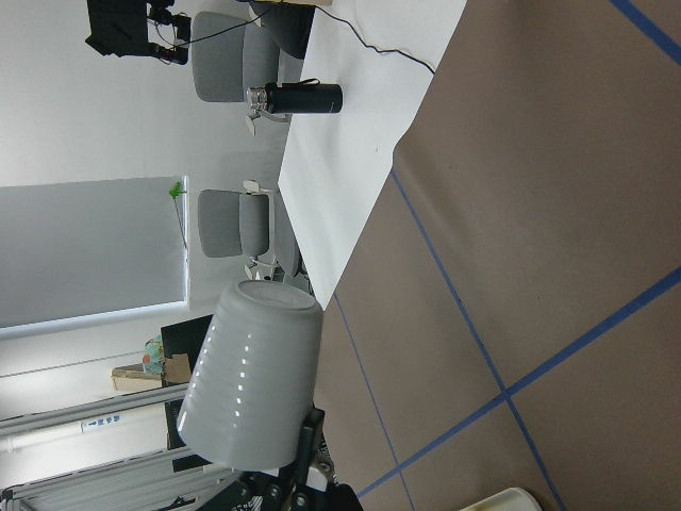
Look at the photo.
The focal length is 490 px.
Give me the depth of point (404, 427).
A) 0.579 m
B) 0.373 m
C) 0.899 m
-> C) 0.899 m
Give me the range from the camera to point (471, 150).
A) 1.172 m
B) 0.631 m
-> B) 0.631 m
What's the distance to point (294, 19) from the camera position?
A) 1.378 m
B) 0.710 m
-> A) 1.378 m
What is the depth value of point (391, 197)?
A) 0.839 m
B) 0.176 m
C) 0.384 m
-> A) 0.839 m
